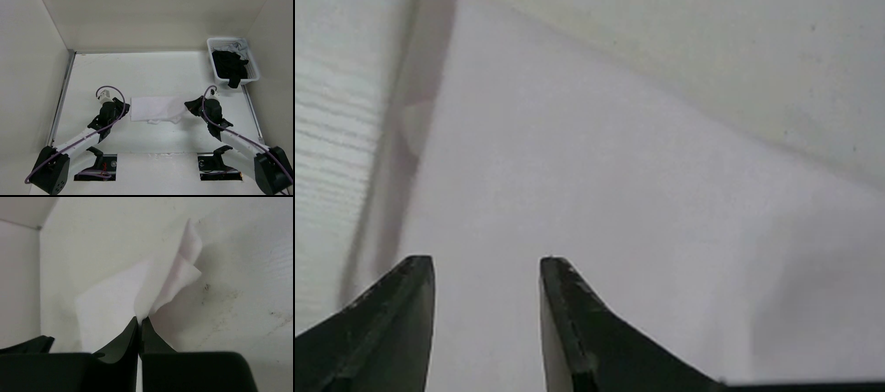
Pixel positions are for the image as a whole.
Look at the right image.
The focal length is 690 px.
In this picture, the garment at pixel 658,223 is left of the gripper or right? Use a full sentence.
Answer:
To line up with the garment at pixel 658,223, the gripper must shift right.
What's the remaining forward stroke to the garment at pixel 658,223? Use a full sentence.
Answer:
The approach depth from the fingertips to the garment at pixel 658,223 is about 108 millimetres.
